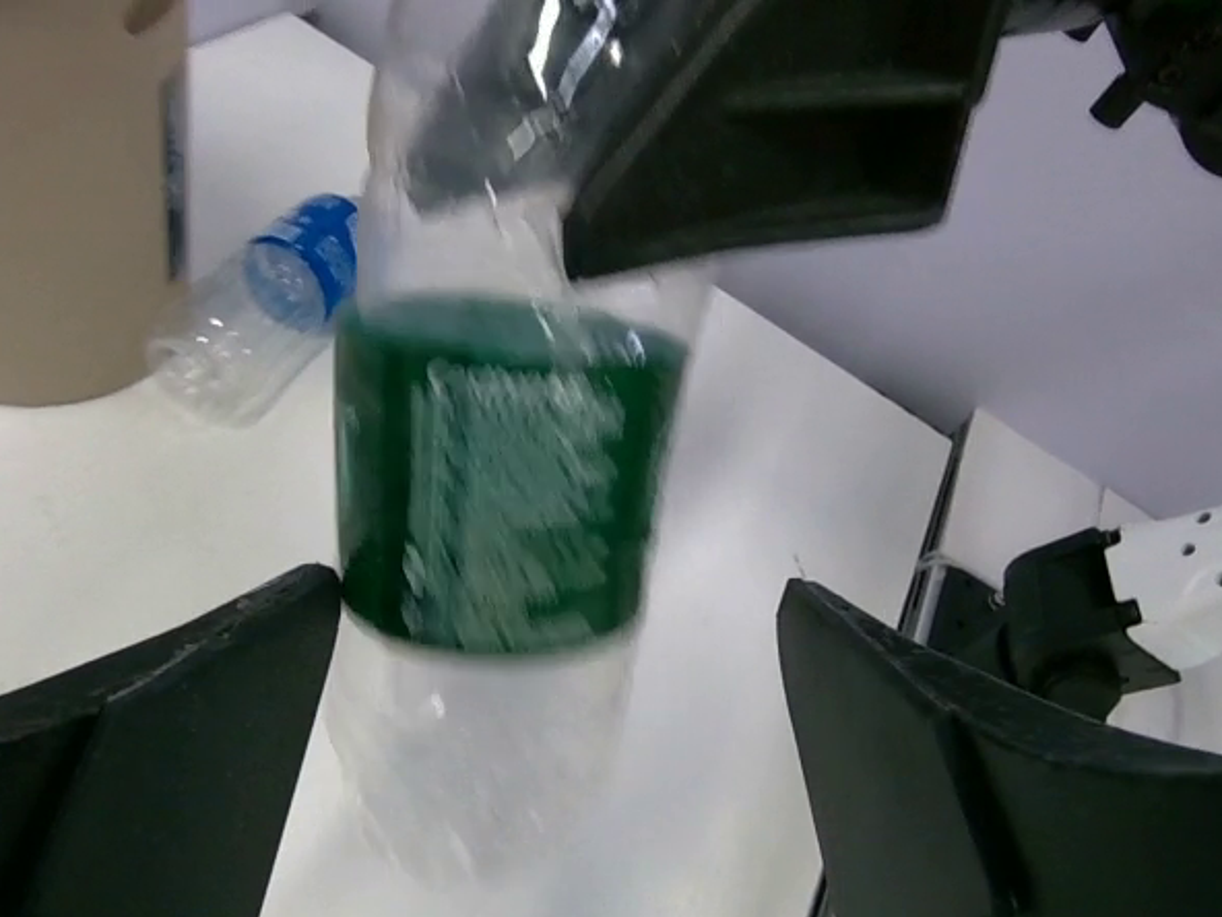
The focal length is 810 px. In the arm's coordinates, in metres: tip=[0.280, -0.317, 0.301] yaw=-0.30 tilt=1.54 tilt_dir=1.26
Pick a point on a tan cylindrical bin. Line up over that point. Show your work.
Tan cylindrical bin: at (54, 93)
Where the gripper would land: (555, 593)
Gap right in the image ≈ -0.183 m
Gap up in the image ≈ 0.228 m
Image right, in the arm's axes = (cos(yaw), sin(yaw)) = (cos(-0.30), sin(-0.30)) = (0.955, -0.296)
Image up, in the arm's axes = (-sin(yaw), cos(yaw)) = (0.296, 0.955)
Move = gap right × image right + gap up × image up = -0.183 × (0.955, -0.296) + 0.228 × (0.296, 0.955) = (-0.107, 0.272) m
Goal = tip + move = (0.280, -0.317) + (-0.107, 0.272) = (0.173, -0.045) m
Length of the move = √((-0.107)² + 0.272²) = 0.292 m
Lined up before the move (within 0.02 m)? 0.292 ≥ 0.02, so no
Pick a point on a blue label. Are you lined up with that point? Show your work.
Blue label: at (314, 232)
Where the gripper would land: (555, 593)
Gap right in the image ≈ -0.104 m
Gap up in the image ≈ 0.349 m
Image right, in the arm's axes = (cos(yaw), sin(yaw)) = (cos(-0.30), sin(-0.30)) = (0.955, -0.296)
Image up, in the arm's axes = (-sin(yaw), cos(yaw)) = (0.296, 0.955)
Move = gap right × image right + gap up × image up = -0.104 × (0.955, -0.296) + 0.349 × (0.296, 0.955) = (0.004, 0.364) m
Goal = tip + move = (0.280, -0.317) + (0.004, 0.364) = (0.284, 0.047) m
Length of the move = √(0.004² + 0.364²) = 0.364 m
Lined up (within 0.02 m)? 0.364 ≥ 0.02, so no
